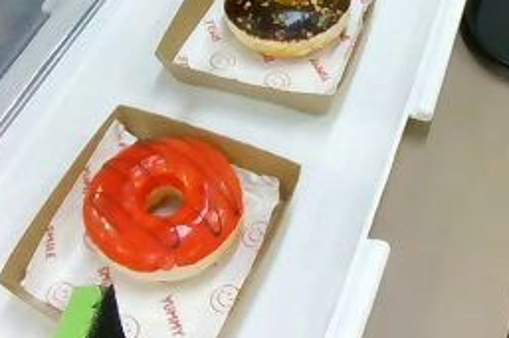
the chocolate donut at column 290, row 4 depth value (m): 0.537
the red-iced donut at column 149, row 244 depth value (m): 0.397
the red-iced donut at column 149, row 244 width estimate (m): 0.093
